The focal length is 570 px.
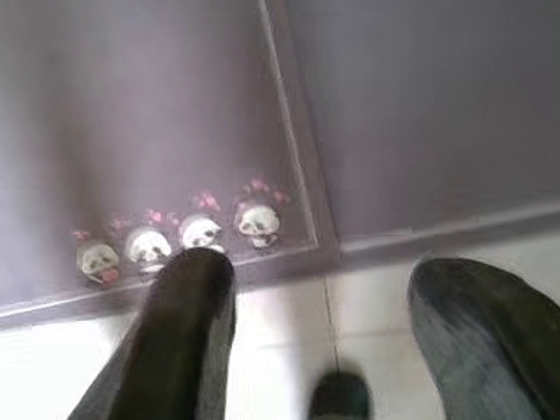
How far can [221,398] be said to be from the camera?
0.252 feet

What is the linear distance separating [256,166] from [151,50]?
19.0cm

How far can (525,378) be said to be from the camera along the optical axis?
0.064 meters

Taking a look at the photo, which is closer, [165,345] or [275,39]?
[165,345]

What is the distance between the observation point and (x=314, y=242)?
2.068 feet

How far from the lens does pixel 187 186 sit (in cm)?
65.1

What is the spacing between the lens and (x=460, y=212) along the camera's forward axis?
0.619m

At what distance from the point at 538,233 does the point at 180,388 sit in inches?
24.29

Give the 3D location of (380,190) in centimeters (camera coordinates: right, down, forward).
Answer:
(11.1, -2.1, 62.9)

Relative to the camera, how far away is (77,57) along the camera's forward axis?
0.686 m

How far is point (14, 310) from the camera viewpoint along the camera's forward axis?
66.6 centimetres

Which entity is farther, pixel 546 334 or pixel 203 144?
pixel 203 144

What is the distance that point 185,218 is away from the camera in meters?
0.646

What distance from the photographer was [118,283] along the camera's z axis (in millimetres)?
657

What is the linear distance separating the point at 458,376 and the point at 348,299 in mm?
549

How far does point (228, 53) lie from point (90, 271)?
0.303m

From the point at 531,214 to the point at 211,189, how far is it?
1.149 feet

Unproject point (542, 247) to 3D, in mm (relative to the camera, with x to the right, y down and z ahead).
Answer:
(279, 41, 606)

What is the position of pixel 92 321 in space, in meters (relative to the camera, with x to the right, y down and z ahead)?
(-0.226, 0.135, 0.661)

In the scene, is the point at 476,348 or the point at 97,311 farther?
the point at 97,311

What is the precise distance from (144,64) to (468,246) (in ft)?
1.399
